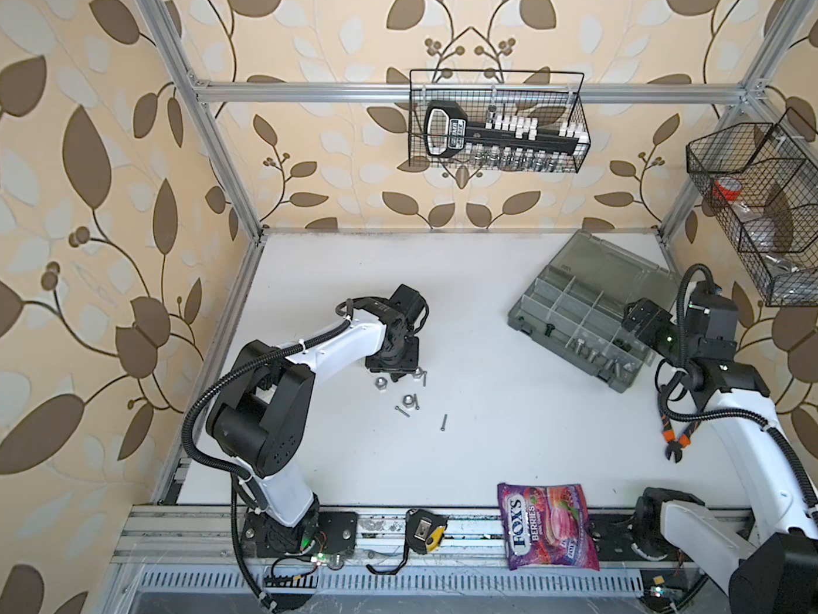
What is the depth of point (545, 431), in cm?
87.5
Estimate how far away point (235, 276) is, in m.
1.195
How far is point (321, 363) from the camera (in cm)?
52.1
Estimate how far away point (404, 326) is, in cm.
70.0
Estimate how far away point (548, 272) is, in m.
1.108
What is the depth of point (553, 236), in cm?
122.4
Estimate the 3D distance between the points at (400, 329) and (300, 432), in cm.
23.0
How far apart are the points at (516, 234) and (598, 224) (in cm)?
24.2
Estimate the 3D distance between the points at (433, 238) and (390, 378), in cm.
43.7
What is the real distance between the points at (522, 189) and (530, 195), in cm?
2.9
